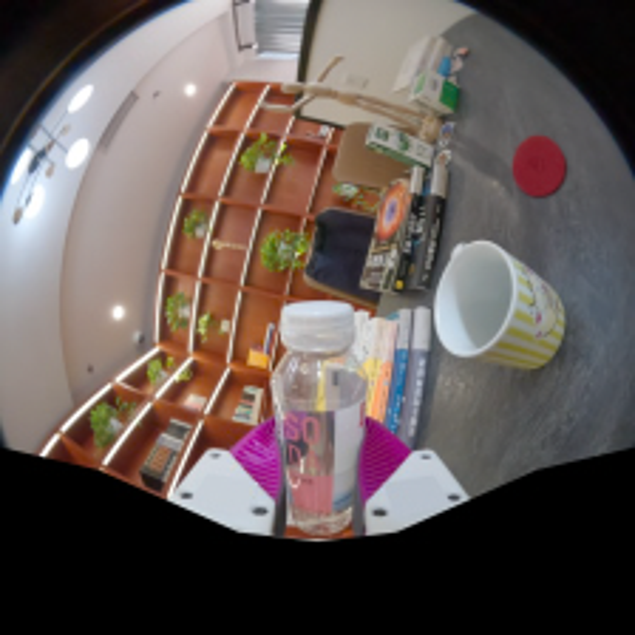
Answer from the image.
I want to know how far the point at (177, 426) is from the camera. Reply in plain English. Looks like 1496 millimetres.
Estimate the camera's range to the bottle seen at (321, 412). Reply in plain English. It's about 91 millimetres away.
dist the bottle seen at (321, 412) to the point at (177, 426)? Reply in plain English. About 1934 millimetres, straight-line.
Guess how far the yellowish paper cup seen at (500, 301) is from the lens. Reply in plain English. Depth: 159 millimetres.
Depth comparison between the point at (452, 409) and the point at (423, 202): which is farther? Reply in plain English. The point at (423, 202), I'd say.
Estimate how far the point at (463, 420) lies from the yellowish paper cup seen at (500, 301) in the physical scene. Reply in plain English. My estimate is 133 millimetres.
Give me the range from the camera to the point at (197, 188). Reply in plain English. About 2205 millimetres.
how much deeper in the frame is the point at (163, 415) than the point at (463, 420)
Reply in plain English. I'd say 1342 millimetres.
